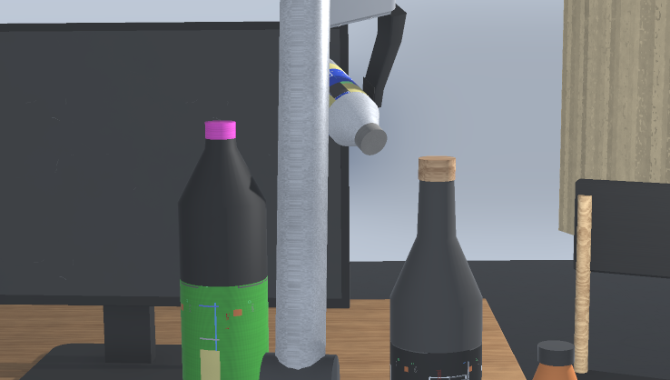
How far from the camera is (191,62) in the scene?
1304 mm

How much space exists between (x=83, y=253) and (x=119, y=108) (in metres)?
0.17

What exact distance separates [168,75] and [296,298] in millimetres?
447

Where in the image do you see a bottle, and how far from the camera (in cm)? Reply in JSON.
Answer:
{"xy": [222, 277], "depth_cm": 113.4}

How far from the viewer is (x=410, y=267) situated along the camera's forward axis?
944mm

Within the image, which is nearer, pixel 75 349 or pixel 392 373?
pixel 392 373

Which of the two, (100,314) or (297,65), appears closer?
(297,65)

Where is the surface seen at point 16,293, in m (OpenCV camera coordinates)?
(-0.371, 0.120, 1.362)

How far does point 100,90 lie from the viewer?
4.320ft

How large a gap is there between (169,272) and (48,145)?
199 millimetres

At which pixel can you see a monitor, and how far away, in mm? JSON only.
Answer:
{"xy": [105, 176], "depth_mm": 1332}

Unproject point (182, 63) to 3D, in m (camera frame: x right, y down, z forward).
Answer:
(-0.171, -0.141, 1.305)

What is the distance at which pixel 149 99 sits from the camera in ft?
4.31

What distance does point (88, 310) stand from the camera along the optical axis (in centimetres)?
165.3

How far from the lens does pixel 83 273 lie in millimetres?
1352

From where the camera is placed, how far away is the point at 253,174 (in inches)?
51.91

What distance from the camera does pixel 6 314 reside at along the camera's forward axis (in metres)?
1.64

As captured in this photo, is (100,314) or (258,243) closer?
(258,243)

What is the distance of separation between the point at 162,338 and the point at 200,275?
0.40m
